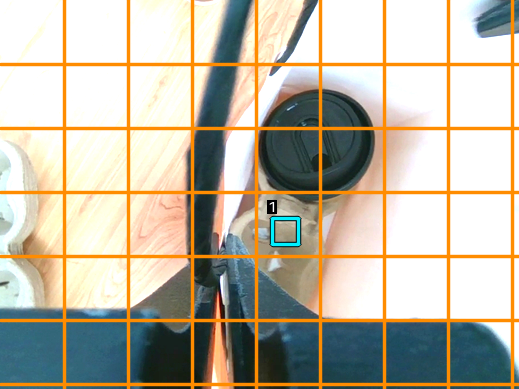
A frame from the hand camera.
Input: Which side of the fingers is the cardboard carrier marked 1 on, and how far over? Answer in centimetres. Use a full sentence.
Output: The left/right displacement of the cardboard carrier marked 1 relative to the tool tip is 5.9 cm right.
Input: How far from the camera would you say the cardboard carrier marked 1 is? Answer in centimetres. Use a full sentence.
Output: The distance between the lens and the cardboard carrier marked 1 is 35.8 cm.
